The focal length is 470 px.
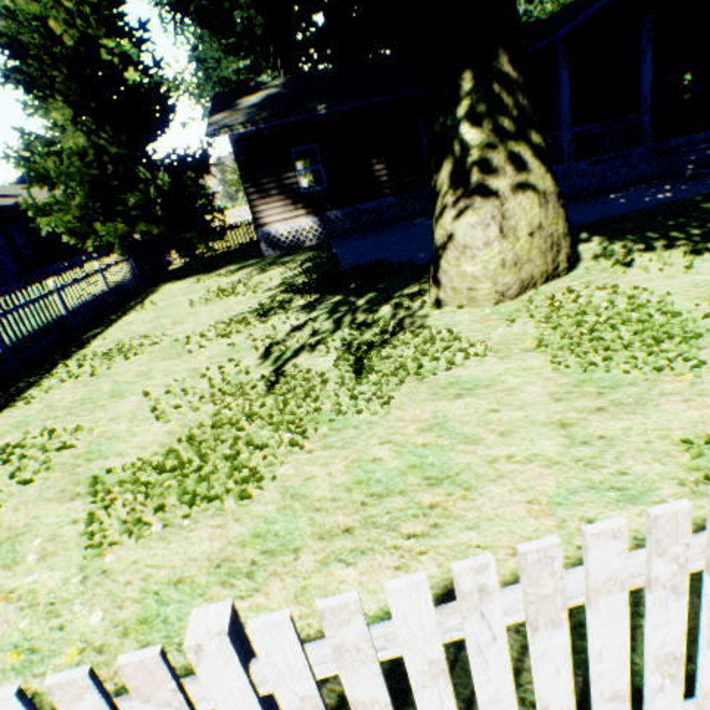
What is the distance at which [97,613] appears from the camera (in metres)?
3.17

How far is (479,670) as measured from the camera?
145cm

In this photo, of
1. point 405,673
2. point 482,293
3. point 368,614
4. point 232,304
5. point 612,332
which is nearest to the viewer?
point 405,673

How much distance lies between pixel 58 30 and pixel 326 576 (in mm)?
17724

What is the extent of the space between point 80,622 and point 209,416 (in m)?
2.76

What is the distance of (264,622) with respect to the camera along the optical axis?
4.21 ft

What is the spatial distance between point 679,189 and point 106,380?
1455 cm

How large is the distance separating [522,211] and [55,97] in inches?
594

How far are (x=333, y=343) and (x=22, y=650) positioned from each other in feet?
16.5

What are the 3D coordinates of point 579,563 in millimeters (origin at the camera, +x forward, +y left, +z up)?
(2722, -1314, -1218)

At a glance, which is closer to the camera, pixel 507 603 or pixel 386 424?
pixel 507 603

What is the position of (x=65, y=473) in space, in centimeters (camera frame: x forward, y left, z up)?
(528, 321, -132)

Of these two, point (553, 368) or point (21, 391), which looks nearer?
point (553, 368)

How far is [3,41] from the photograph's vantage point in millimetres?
14437

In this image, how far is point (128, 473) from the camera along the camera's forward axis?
4954 mm

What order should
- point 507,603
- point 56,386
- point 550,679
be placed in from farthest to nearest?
point 56,386
point 550,679
point 507,603

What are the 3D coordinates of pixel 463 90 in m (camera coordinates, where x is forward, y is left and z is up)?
(6.98, -1.61, 3.91)

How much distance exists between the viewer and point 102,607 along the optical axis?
3276 millimetres

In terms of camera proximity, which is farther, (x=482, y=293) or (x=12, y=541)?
(x=482, y=293)

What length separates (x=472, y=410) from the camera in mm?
4560

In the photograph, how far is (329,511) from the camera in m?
3.66

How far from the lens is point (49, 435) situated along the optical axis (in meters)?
6.34

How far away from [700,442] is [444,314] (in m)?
4.32
